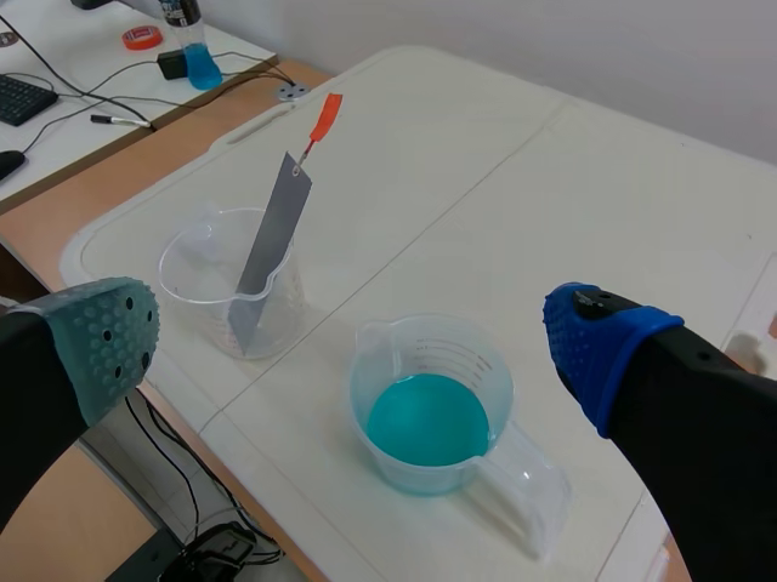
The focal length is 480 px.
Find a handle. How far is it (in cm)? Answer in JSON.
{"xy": [516, 467], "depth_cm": 29.2}
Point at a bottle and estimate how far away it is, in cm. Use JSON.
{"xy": [187, 23], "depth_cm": 91.8}
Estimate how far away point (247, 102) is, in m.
0.990
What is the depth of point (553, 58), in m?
0.704
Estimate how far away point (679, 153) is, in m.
0.510
